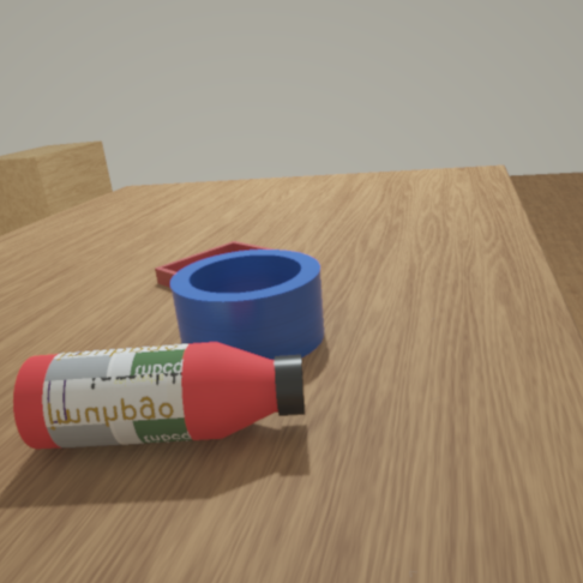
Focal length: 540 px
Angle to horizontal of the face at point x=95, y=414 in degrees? 77
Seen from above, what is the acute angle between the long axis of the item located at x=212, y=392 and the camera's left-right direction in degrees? 0
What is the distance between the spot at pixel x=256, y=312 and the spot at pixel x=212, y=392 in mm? 83
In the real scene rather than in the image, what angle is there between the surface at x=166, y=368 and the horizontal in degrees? 30
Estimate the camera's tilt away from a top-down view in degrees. 69
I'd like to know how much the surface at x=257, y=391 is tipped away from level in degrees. 68
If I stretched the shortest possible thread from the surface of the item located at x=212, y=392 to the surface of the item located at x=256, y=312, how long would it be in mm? 36
